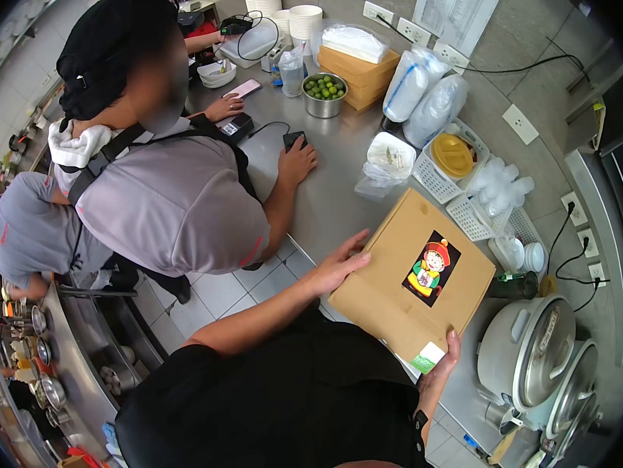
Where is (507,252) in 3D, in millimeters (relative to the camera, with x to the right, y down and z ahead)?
(661, 59, 603)

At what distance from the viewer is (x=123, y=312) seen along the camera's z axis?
1.282 m

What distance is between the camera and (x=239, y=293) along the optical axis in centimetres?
153.6

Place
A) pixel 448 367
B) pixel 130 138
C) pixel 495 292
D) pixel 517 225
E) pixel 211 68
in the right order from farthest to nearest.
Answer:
pixel 211 68, pixel 517 225, pixel 495 292, pixel 448 367, pixel 130 138

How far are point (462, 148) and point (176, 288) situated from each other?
66.54 inches

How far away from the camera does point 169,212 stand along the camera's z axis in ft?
0.908

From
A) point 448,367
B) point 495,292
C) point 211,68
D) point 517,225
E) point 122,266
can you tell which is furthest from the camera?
point 122,266

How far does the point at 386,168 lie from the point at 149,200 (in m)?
0.653

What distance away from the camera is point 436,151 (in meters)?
0.589

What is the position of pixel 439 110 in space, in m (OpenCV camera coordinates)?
(0.352, -0.335, 0.520)

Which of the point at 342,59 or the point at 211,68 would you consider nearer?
the point at 342,59

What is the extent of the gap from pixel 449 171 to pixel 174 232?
26.34 inches

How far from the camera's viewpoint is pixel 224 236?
35.4cm

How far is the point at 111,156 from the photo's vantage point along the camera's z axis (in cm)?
23.1

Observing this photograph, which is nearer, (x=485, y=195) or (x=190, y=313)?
(x=485, y=195)

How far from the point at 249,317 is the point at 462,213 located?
2.238 feet

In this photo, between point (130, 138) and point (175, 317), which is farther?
point (175, 317)

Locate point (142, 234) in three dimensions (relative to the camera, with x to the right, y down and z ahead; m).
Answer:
(-0.236, 0.000, 0.274)

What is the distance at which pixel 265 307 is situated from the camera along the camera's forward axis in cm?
40.0

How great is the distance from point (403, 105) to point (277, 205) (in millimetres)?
501

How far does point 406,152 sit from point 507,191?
14.50 inches

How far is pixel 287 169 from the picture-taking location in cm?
67.6

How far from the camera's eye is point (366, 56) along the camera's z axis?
1.948 ft
